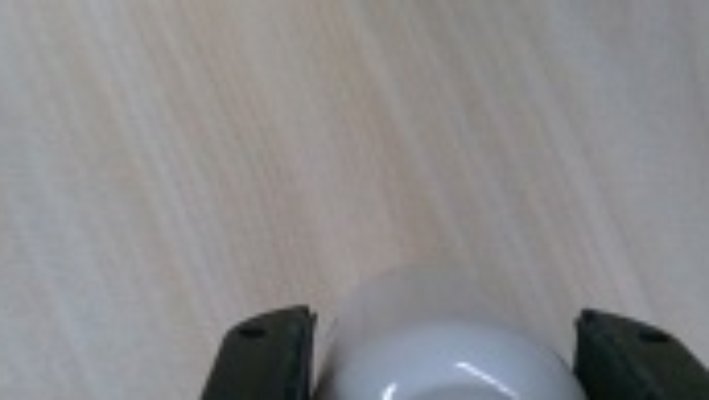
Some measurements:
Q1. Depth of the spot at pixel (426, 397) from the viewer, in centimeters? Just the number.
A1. 8.5

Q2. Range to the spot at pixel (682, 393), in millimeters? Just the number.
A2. 83

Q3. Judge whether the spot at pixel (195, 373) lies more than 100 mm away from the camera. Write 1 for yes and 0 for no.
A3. 1

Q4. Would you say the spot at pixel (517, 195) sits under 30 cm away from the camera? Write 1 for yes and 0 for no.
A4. 1

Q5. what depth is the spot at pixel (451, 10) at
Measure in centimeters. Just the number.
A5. 19.5

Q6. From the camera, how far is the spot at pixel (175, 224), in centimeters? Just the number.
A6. 19.2

